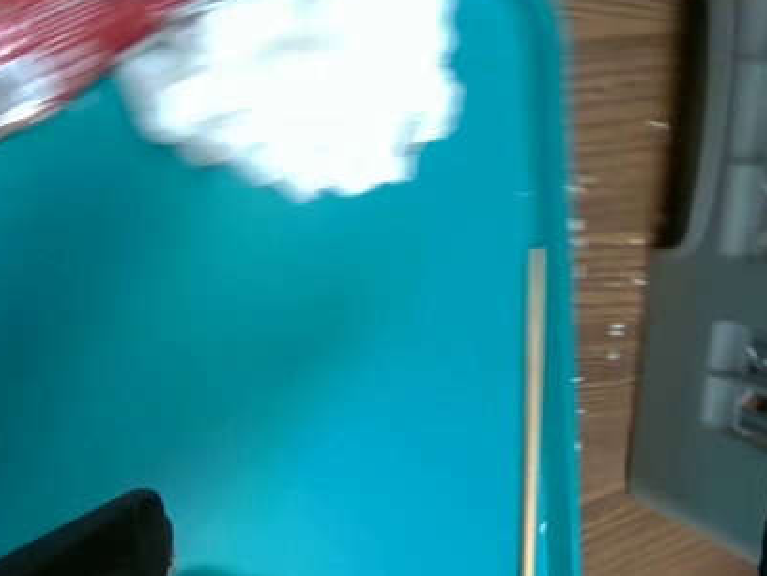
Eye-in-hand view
Depth-wise, along the approach, the teal tray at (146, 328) lies in front of the fingers by seventeen centimetres.
The straight-line distance between the gripper tips and the red snack wrapper is twenty-five centimetres.
The teal tray lies to the gripper's left.
